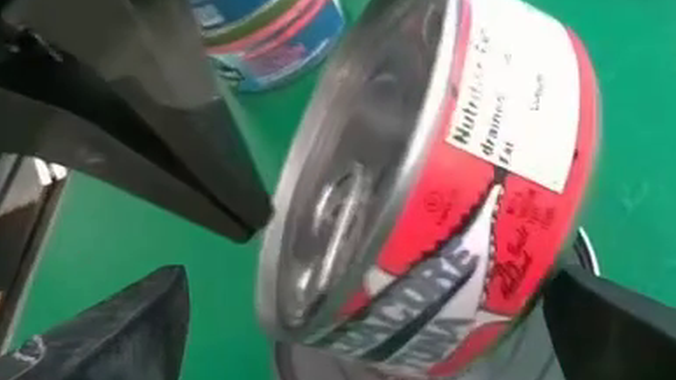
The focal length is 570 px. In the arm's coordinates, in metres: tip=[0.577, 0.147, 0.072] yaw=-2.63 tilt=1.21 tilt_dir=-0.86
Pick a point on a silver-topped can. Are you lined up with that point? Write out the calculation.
Silver-topped can: at (440, 167)
Spot straight below the gripper: (380, 294)
Error right in the image ≈ 0.021 m
Error up in the image ≈ 0.002 m
Image right, in the arm's axes = (cos(yaw), sin(yaw)) = (cos(-2.63), sin(-2.63)) = (-0.872, -0.490)
Image up, in the arm's axes = (-sin(yaw), cos(yaw)) = (0.490, -0.872)
Move = error right × image right + error up × image up = 0.021 × (-0.872, -0.490) + 0.002 × (0.490, -0.872) = (-0.017, -0.012) m
Target = tip + move = (0.577, 0.147) + (-0.017, -0.012) = (0.560, 0.135) m
Length of the move = √((-0.017)² + (-0.012)²) = 0.021 m
Lined up (within 0.02 m)? 0.021 ≥ 0.02, so no
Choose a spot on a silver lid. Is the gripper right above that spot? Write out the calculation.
Silver lid: at (326, 165)
Spot straight below the gripper: (380, 294)
Error right in the image ≈ -0.007 m
Error up in the image ≈ 0.034 m
Image right, in the arm's axes = (cos(yaw), sin(yaw)) = (cos(-2.63), sin(-2.63)) = (-0.872, -0.490)
Image up, in the arm's axes = (-sin(yaw), cos(yaw)) = (0.490, -0.872)
Move = error right × image right + error up × image up = -0.007 × (-0.872, -0.490) + 0.034 × (0.490, -0.872) = (0.023, -0.026) m
Target = tip + move = (0.577, 0.147) + (0.023, -0.026) = (0.600, 0.121) m
Length of the move = √(0.023² + (-0.026)²) = 0.035 m
Lined up (within 0.02 m)? 0.035 ≥ 0.02, so no
